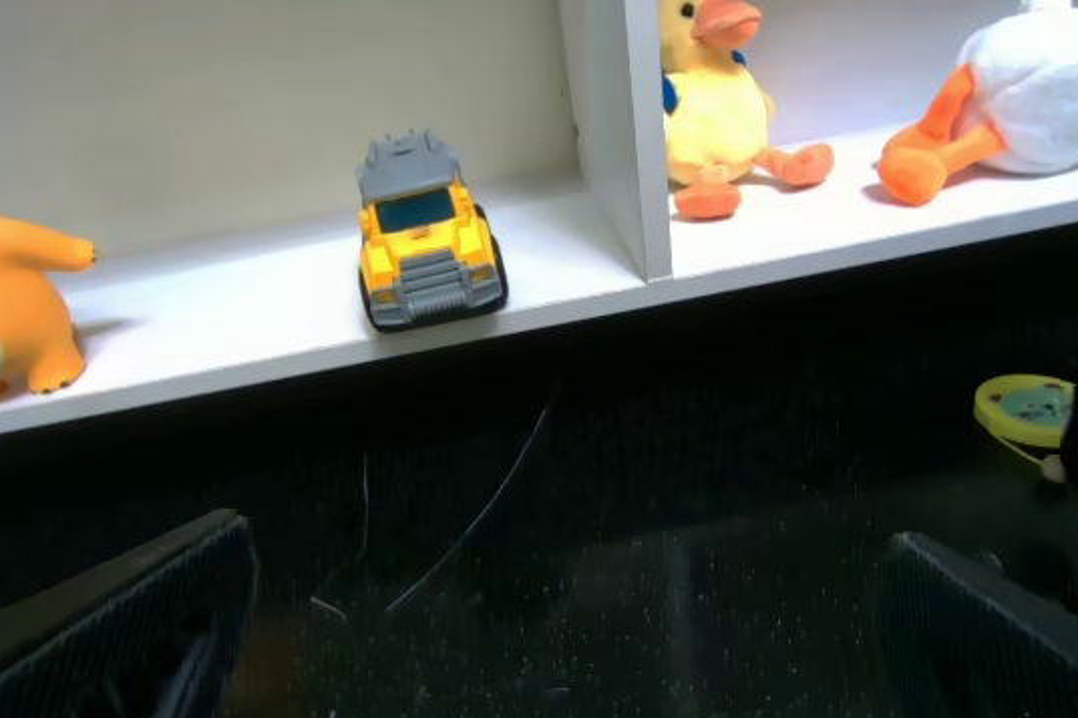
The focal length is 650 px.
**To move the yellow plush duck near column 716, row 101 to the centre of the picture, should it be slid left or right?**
Left.

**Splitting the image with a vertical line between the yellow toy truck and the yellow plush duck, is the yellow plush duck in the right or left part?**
Right.

